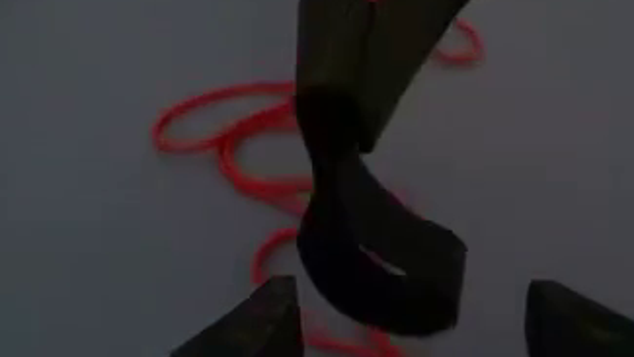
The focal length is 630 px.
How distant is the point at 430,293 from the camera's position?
0.351 feet

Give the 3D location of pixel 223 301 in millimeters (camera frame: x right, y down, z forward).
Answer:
(-28, 37, 192)

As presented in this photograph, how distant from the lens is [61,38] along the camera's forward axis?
28.9cm

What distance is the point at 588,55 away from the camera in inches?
11.60

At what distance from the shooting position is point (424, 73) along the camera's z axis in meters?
0.279

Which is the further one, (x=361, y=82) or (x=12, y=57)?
(x=12, y=57)

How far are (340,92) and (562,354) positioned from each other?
0.051 metres

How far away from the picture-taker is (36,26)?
0.964 feet

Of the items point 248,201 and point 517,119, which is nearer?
point 248,201

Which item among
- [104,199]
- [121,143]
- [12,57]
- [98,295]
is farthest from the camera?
[12,57]

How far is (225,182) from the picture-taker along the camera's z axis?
0.745 feet

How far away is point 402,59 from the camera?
10.1 cm

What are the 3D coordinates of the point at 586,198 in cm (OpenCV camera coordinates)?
(10.0, 0.7, 22.8)

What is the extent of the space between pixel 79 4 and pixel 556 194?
0.232 metres

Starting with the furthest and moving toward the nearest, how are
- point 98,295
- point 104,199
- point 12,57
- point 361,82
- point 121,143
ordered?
point 12,57 > point 121,143 > point 104,199 > point 98,295 > point 361,82

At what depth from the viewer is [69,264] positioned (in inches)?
7.89

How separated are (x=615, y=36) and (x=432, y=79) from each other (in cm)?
10.7

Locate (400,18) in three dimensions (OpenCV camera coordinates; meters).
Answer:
(0.014, -0.025, 0.101)

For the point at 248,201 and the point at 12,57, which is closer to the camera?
the point at 248,201

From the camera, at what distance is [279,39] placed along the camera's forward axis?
0.959 feet

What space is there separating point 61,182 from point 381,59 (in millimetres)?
160

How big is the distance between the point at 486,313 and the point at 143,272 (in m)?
0.107

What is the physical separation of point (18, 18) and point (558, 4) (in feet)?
0.867
